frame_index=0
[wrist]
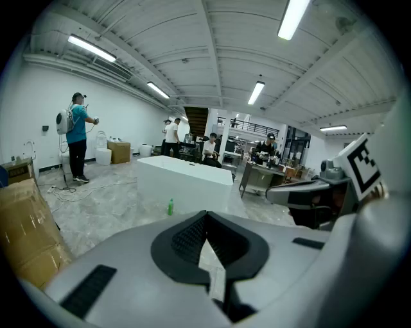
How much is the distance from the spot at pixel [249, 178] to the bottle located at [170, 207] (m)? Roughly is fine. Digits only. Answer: 1.9
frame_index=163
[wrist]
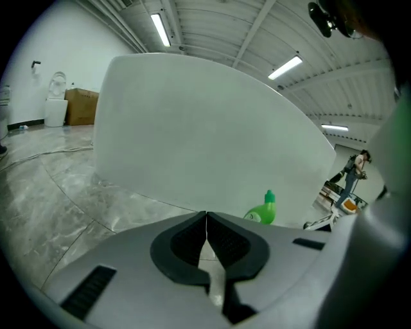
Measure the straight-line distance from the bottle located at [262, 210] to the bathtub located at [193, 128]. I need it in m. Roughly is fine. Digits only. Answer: 0.3
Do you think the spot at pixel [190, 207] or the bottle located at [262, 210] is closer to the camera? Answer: bottle located at [262, 210]
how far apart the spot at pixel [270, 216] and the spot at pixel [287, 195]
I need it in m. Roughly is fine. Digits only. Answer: 0.3
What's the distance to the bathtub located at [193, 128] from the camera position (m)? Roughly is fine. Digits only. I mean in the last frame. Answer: 0.3
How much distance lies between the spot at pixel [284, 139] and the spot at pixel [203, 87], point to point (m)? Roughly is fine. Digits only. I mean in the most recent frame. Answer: 0.3
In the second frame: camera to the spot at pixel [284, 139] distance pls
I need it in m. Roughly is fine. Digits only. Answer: 0.3
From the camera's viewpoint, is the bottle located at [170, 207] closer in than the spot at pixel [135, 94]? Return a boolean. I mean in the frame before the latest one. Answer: True
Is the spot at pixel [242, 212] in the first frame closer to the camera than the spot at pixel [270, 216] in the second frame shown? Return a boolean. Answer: False
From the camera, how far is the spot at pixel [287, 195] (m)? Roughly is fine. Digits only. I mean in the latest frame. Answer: 0.4
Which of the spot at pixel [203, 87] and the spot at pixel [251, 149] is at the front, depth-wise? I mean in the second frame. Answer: spot at pixel [203, 87]
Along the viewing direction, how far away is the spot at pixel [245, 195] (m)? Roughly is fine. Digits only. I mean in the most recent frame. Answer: 0.4
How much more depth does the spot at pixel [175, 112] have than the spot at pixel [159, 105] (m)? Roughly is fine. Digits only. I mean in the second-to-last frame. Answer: 1.4
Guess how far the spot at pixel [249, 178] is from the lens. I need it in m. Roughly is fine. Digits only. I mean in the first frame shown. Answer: 2.3
